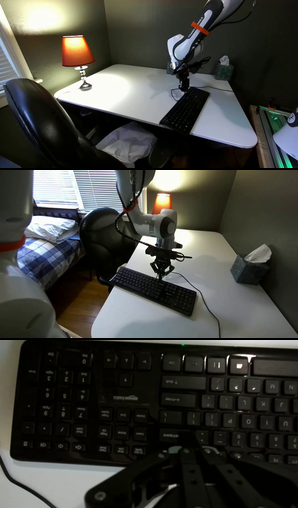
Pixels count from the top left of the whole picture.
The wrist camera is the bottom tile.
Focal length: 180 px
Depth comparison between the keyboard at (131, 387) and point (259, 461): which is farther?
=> keyboard at (131, 387)
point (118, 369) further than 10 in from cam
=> no
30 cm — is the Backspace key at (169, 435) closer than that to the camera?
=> yes
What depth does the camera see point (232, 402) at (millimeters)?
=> 188
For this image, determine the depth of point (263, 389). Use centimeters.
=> 19.0
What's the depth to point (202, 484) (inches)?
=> 3.4
